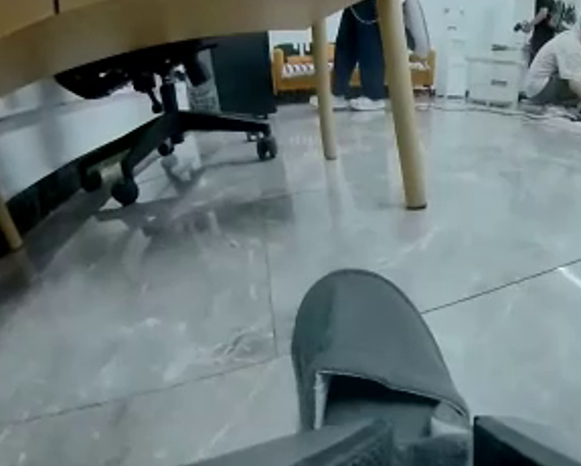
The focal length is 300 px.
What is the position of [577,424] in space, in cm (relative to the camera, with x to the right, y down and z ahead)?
(17.7, 13.1, 11.5)

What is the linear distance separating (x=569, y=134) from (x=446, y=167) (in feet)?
3.662

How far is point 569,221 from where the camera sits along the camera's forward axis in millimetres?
342

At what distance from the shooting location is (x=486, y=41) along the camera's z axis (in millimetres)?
3219

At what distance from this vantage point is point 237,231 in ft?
1.653

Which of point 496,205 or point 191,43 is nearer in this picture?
point 496,205

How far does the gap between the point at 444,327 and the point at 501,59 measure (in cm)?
339.8

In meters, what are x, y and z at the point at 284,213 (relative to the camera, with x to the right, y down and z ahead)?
(-0.010, -0.032, 0.535)

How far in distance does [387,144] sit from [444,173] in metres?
0.356

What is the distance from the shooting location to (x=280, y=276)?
1.202 feet

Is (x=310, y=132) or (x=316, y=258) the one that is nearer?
(x=316, y=258)

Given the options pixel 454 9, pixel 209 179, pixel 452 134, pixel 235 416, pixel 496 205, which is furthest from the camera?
pixel 454 9

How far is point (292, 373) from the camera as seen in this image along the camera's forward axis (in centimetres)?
23.8

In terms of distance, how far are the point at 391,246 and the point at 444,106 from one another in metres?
2.365

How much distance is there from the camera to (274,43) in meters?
3.427

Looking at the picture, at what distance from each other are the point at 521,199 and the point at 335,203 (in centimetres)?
34.4

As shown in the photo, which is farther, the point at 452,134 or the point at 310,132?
the point at 310,132

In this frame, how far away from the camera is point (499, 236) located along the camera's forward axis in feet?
1.132

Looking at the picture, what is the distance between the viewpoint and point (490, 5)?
3.024 m

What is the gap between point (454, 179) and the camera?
0.573m

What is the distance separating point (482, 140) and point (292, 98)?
2.646 meters

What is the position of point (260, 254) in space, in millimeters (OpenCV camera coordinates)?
(-40, 27, 423)

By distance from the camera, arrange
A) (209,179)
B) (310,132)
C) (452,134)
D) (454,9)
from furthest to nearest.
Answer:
1. (454,9)
2. (310,132)
3. (452,134)
4. (209,179)
